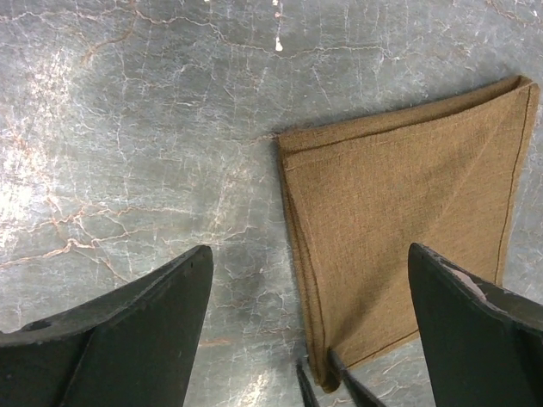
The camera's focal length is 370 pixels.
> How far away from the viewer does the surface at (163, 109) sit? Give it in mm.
Approx. 222 mm.
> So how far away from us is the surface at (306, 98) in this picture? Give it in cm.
Approx. 24.9 cm.
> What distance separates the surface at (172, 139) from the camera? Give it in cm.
Approx. 23.0 cm.
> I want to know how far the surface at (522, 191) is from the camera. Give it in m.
Approx. 0.362 m.
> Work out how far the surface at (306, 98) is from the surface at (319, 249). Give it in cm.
Approx. 11.4 cm.
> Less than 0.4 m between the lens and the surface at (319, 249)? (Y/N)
Y.
